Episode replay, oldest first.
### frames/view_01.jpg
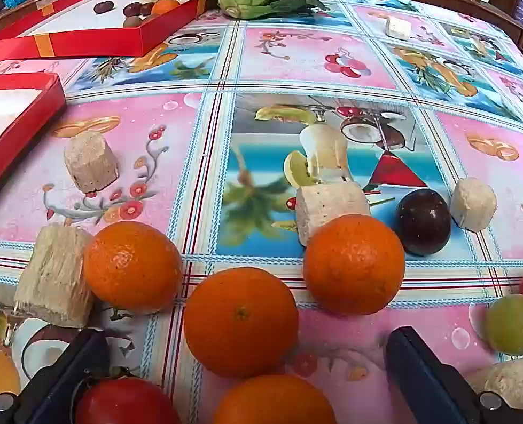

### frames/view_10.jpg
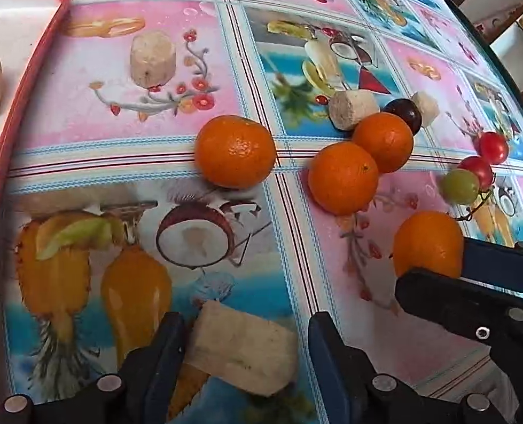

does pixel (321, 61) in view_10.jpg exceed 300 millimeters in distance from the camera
no
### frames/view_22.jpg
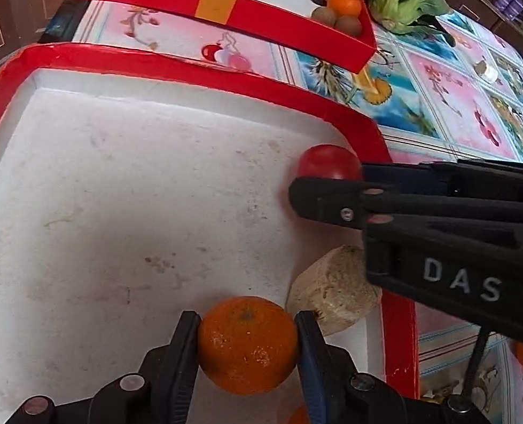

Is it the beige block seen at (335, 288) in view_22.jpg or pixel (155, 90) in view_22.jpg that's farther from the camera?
pixel (155, 90) in view_22.jpg
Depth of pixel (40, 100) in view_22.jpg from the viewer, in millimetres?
141 millimeters
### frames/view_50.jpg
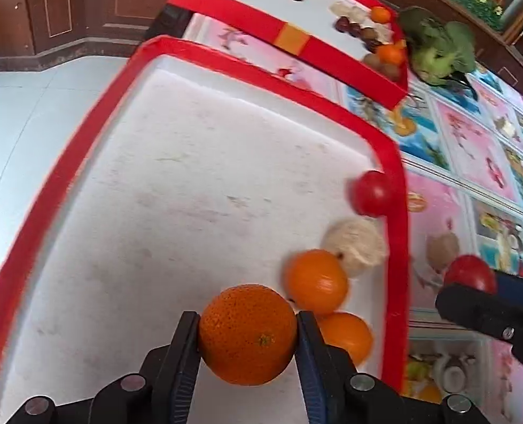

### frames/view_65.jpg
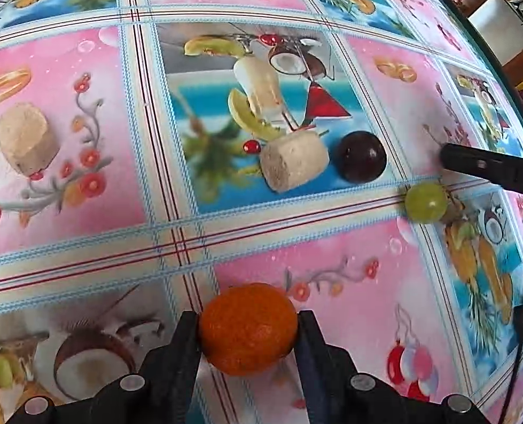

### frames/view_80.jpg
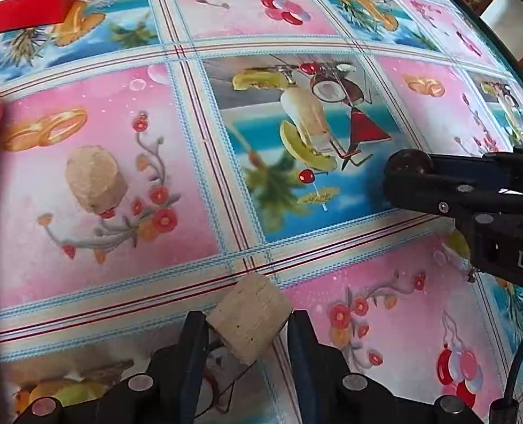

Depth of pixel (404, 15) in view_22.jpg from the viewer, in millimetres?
290 millimeters
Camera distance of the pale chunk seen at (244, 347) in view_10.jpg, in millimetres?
108 millimeters
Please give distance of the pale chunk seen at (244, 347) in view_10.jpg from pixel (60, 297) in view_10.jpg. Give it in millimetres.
76 millimeters
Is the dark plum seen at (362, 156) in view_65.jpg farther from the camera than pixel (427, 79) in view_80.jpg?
no
